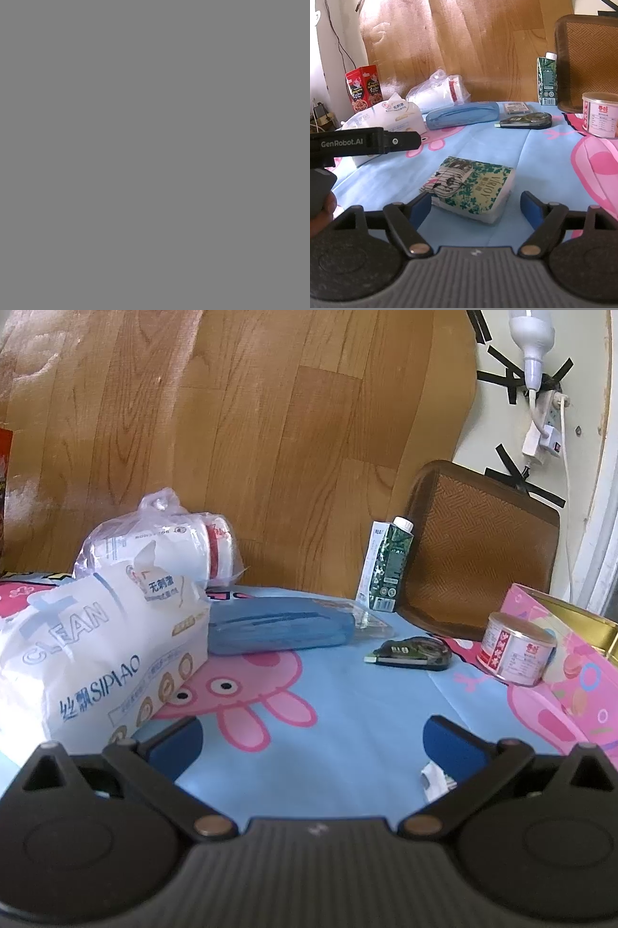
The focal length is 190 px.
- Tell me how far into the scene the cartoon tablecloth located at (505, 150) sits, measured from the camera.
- 24.0 centimetres
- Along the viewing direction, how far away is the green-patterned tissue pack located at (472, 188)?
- 15.0 centimetres
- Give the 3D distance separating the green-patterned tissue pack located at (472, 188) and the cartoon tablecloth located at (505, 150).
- 10.6 centimetres
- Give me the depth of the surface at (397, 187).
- 21.2 centimetres
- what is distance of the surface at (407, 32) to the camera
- 52.2 centimetres
